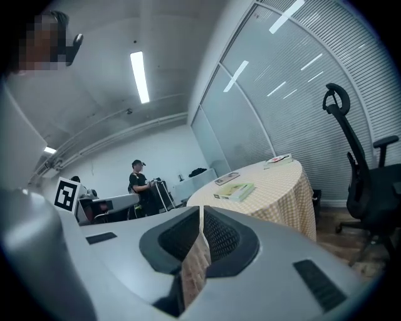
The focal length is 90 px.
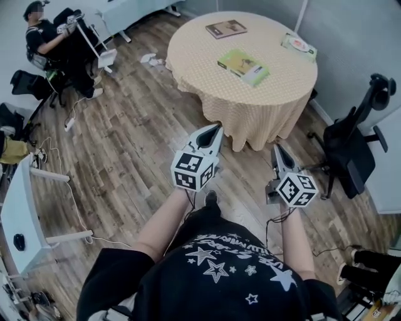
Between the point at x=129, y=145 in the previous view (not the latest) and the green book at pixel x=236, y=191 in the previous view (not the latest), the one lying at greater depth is the point at x=129, y=145 in the previous view (not the latest).
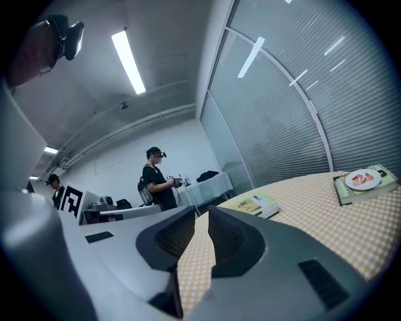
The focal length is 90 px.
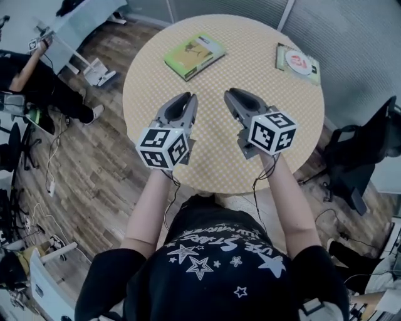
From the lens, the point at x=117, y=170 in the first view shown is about 8.2 feet away.
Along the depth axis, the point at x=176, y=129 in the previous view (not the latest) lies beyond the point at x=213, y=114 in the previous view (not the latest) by 3.1 feet.
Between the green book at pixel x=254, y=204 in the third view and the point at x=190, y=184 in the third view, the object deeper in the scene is the point at x=190, y=184 in the third view.
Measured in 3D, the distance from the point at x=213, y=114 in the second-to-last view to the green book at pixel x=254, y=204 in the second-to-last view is 5.8 feet.
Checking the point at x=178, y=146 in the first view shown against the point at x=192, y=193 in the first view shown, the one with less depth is the point at x=192, y=193 in the first view shown.
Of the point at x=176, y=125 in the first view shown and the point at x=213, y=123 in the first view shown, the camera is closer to the point at x=213, y=123 in the first view shown.
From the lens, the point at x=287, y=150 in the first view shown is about 2.9 feet away.
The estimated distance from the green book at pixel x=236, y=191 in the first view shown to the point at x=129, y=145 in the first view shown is 11.4 feet.
